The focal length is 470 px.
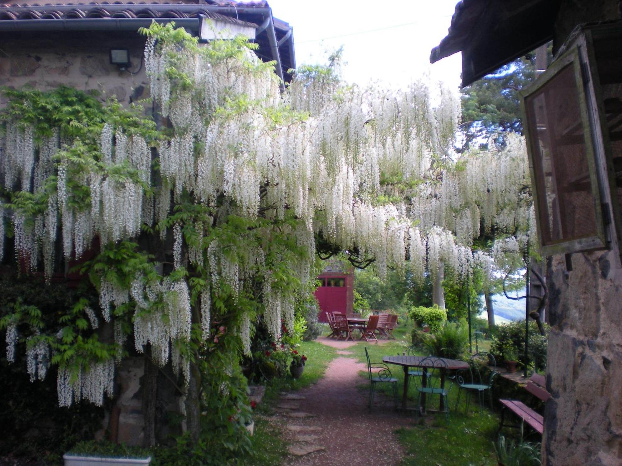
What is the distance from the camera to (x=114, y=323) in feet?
12.5

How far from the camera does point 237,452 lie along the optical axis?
13.3 feet

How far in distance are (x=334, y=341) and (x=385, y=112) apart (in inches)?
423

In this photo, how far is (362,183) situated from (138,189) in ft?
8.35

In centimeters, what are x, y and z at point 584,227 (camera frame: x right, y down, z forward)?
(86, -2, 149)

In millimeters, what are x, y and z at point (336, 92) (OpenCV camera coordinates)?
(182, -1008, 3383)

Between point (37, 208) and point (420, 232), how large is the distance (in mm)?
3904

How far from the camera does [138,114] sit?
158 inches

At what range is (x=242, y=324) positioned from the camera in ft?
12.7

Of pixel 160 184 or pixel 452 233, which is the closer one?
pixel 160 184

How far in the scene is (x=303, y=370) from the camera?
849cm

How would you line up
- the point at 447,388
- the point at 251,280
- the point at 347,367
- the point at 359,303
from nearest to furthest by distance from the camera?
1. the point at 251,280
2. the point at 447,388
3. the point at 347,367
4. the point at 359,303

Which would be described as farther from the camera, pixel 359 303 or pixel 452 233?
pixel 359 303

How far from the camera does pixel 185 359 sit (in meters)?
3.70

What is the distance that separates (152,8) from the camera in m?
4.25

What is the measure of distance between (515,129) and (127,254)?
1116 cm

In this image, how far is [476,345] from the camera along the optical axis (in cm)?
789

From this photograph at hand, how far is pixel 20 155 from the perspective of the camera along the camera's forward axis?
12.7 feet

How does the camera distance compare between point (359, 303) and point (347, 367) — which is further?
point (359, 303)

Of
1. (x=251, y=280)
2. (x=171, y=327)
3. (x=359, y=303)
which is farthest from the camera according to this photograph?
(x=359, y=303)

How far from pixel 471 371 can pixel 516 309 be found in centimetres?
687

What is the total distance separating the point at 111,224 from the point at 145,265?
0.38m

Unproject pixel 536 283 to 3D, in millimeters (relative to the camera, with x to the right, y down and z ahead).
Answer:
(3107, 701, 6512)
